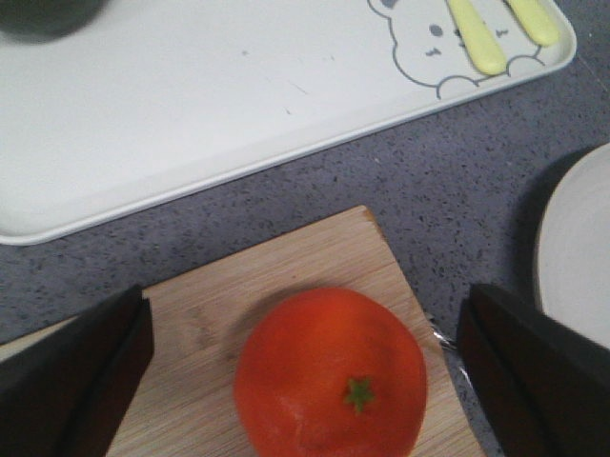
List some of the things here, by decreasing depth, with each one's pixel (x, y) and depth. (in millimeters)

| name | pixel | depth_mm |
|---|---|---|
| yellow-handled utensil | [534, 19] | 323 |
| yellow-handled utensil | [484, 52] | 304 |
| white plate | [573, 265] | 265 |
| white tray | [150, 103] | 257 |
| metal utensil | [446, 343] | 232 |
| wooden cutting board | [182, 406] | 195 |
| red tomato | [329, 372] | 156 |

